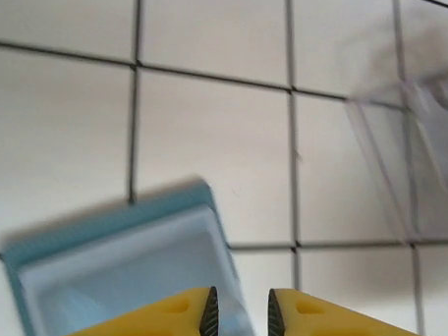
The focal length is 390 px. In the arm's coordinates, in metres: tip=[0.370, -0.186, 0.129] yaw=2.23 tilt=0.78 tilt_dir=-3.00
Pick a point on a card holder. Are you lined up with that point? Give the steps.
Card holder: pixel (122, 260)
Where the gripper would land if it went straight down: (141, 272)
Gap right in the image ≈ -0.009 m
Gap up in the image ≈ 0.006 m
Image right, in the arm's axes = (cos(yaw), sin(yaw)) = (cos(2.23), sin(2.23)) = (-0.612, 0.790)
Image up, in the arm's axes = (-sin(yaw), cos(yaw)) = (-0.790, -0.612)
Move = gap right * image right + gap up * image up = -0.009 * (-0.612, 0.790) + 0.006 * (-0.790, -0.612) = (0.001, -0.011) m
New position = tip + move = (0.370, -0.186) + (0.001, -0.011) = (0.371, -0.197) m
Distance to move = sqrt(0.001^2 + (-0.011)^2) = 0.011 m
Lined up (within 0.02 m)? 0.011 < 0.02, so yes
